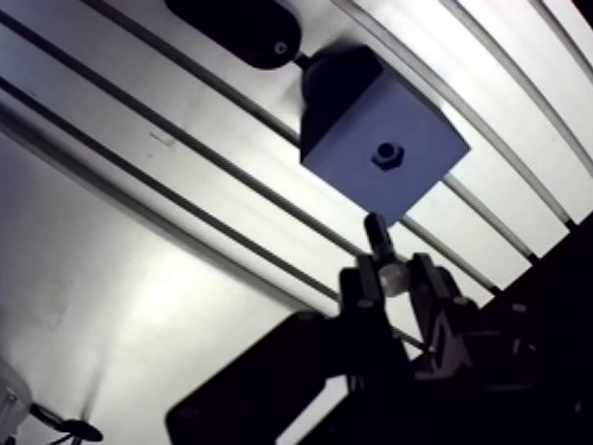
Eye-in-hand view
**Question:** what is distance between the blue cube at (340, 108) and the slotted aluminium bench at (110, 237)
**Answer:** 230 millimeters

**Question:** Report the depth difference of the spot at pixel (207, 232) with respect to the blue cube at (340, 108).
**Answer:** The spot at pixel (207, 232) sits 126 millimeters further back.

**Question:** Give me the depth of the slotted aluminium bench at (110, 237).
**Answer:** Its depth is about 368 millimeters.

**Question:** Give the 3D distance separating the spot at pixel (220, 215) and the spot at pixel (329, 271).
**Answer:** Somewhere around 108 millimeters.

**Question:** How far back from the lens is the spot at pixel (340, 256)?
**Answer:** About 392 millimeters.

**Question:** Estimate depth: the spot at pixel (343, 26).
**Answer:** It's 286 millimeters away.

**Question:** What's the distance to the spot at pixel (345, 49) from the camera position?
**Answer:** Around 294 millimeters.

